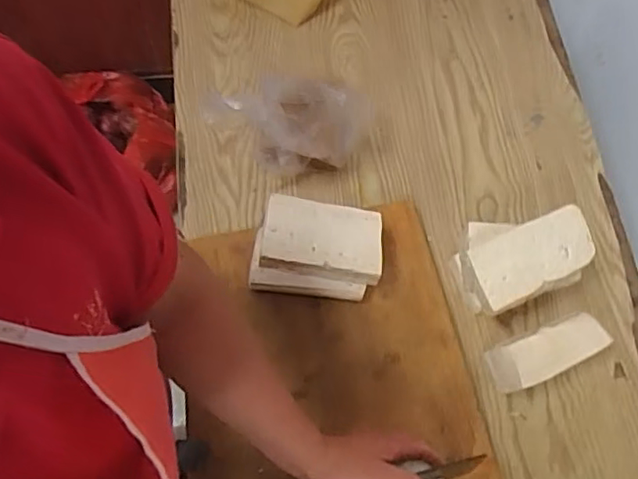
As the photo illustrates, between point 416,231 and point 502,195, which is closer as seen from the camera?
point 416,231

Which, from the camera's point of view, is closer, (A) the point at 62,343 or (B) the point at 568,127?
(A) the point at 62,343

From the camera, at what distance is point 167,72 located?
1.494 metres

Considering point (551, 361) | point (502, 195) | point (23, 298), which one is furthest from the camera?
point (502, 195)

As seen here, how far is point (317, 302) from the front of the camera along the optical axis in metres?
0.723

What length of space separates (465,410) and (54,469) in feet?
1.731

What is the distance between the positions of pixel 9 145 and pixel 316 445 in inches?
15.36

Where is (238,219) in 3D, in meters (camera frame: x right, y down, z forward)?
(-0.109, -0.027, 0.818)

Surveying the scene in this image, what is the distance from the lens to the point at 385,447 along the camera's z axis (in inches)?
22.98

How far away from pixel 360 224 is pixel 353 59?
11.48 inches

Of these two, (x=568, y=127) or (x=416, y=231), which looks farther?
(x=568, y=127)

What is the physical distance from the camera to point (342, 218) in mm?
709

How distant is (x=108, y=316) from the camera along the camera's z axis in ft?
1.047

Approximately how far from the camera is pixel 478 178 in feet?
2.739

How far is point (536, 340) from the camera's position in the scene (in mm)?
675

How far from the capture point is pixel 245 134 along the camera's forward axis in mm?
815

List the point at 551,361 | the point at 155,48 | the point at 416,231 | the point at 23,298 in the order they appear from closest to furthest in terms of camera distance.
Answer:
the point at 23,298 → the point at 551,361 → the point at 416,231 → the point at 155,48

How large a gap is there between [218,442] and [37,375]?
1.476 ft

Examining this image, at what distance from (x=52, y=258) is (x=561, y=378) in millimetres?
644

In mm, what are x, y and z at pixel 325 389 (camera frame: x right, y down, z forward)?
(7, 169, 686)

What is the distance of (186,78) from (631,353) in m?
0.699

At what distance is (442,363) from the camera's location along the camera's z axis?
71.3cm

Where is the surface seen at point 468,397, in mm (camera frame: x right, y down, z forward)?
(175, 185, 710)
